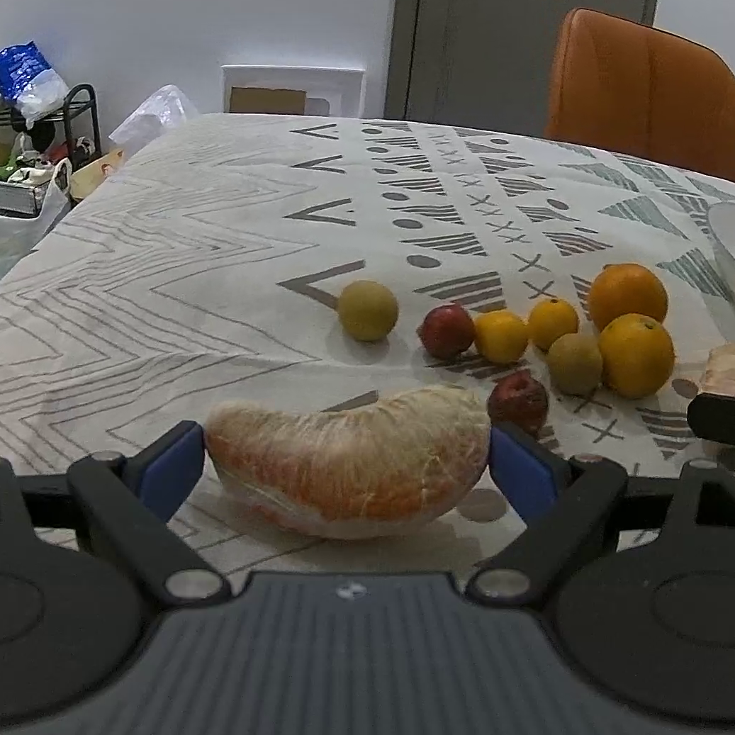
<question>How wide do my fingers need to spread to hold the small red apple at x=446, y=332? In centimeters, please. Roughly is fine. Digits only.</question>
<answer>2</answer>
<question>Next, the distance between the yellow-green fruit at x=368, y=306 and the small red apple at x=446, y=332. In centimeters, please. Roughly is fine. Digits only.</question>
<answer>3</answer>
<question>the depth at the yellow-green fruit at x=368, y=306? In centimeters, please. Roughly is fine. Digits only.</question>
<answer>22</answer>
